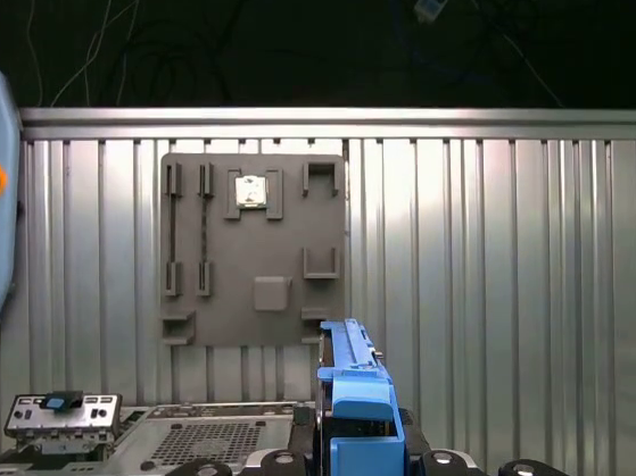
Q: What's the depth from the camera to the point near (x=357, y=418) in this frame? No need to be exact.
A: 13 centimeters
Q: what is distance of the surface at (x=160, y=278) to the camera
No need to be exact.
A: 49 centimeters
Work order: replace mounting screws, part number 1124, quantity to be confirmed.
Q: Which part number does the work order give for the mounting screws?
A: The work order gives part number 1124.
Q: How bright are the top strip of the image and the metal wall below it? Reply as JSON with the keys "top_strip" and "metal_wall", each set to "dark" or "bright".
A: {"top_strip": "dark", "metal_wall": "bright"}
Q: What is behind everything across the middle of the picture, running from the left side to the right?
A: It is a silvery corrugated metal wall.
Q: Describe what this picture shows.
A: A blue gripper-like part reaches up in front of a corrugated metal wall, where a grey panel with molded holders carries a small square chip-like piece, with metal equipment below and a dark area with cables above.
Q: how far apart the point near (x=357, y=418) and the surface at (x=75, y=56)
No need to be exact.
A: 157 centimeters
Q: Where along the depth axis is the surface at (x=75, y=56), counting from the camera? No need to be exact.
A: 137 centimeters
